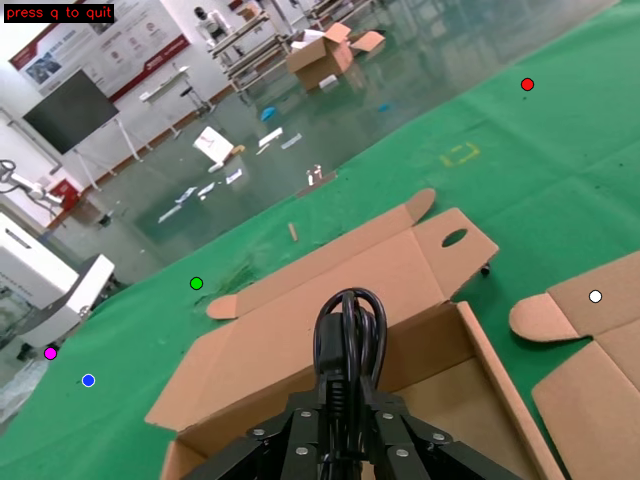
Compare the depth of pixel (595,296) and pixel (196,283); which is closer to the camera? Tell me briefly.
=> Pixel (595,296), by the look of it.
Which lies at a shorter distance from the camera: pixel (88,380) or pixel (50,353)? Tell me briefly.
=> That would be pixel (88,380).
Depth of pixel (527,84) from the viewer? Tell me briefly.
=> Roughly 50cm from the viewpoint.
